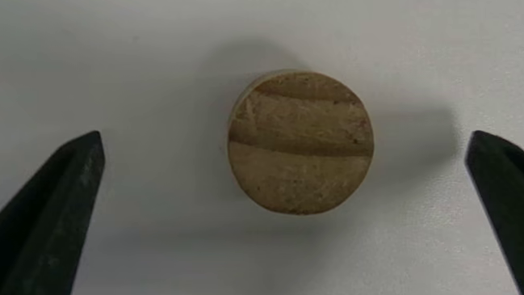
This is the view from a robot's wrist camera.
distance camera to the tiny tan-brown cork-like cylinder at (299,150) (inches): 4.6
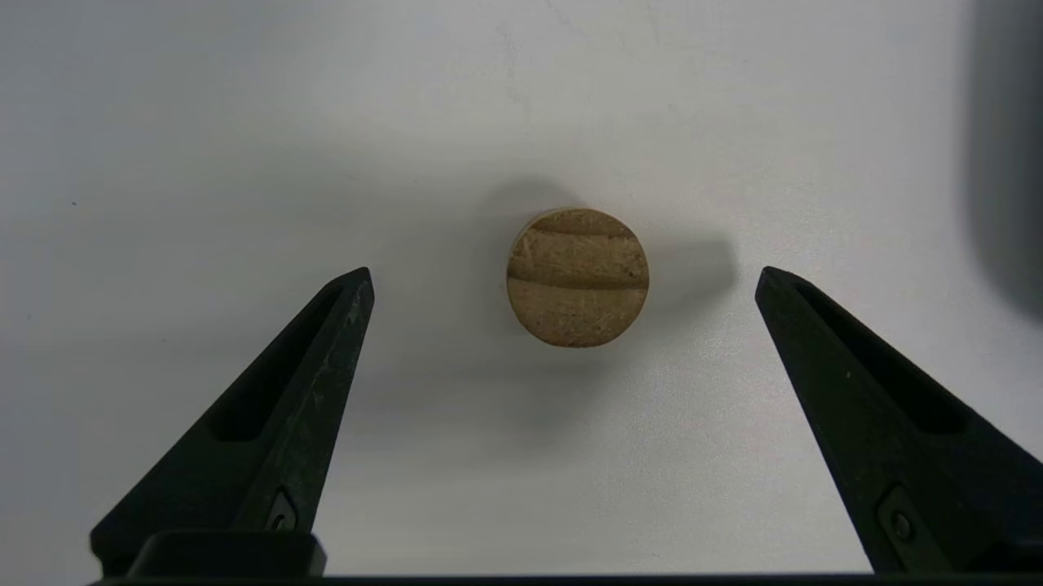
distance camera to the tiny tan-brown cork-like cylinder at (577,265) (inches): 4.7
